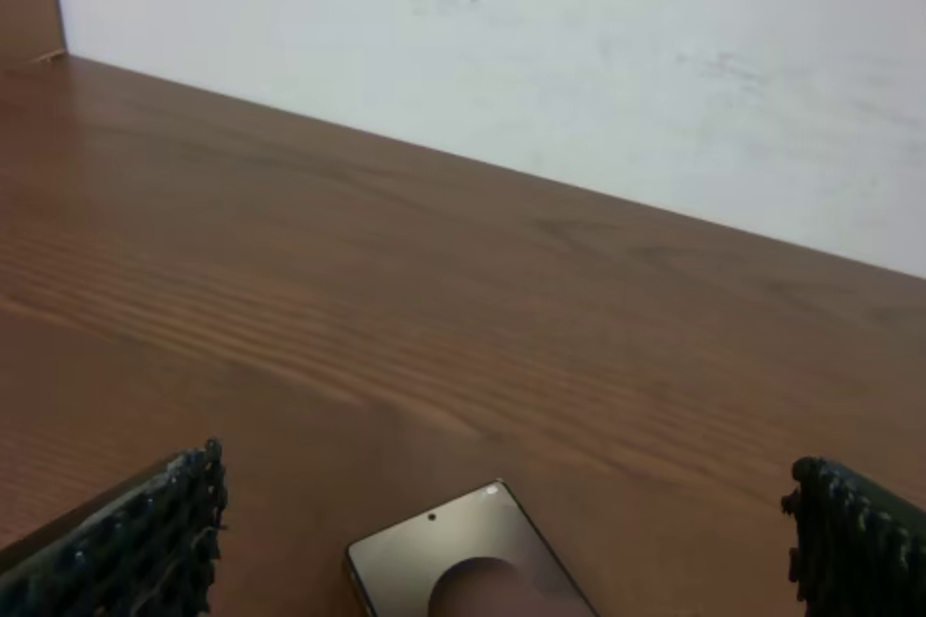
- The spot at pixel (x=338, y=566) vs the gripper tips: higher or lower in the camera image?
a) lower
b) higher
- a
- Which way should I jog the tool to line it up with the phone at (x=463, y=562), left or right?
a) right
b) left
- b
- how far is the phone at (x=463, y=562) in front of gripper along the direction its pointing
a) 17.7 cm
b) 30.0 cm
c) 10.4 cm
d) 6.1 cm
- c
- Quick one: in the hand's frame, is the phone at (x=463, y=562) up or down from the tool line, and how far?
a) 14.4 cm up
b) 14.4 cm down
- b
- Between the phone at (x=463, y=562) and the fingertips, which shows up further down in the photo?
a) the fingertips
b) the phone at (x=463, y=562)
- b
